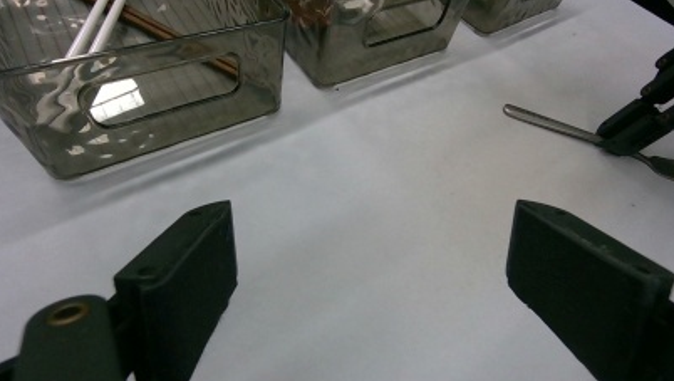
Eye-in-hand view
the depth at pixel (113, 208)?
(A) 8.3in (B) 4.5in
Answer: (A)
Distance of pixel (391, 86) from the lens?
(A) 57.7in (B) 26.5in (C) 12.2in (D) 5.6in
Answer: (C)
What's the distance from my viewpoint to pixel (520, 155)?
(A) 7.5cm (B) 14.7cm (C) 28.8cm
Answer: (C)
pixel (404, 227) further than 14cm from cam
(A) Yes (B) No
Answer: (A)
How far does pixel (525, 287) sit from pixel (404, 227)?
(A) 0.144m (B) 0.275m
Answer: (A)
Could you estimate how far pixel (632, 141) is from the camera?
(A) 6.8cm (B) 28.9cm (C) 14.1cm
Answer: (B)
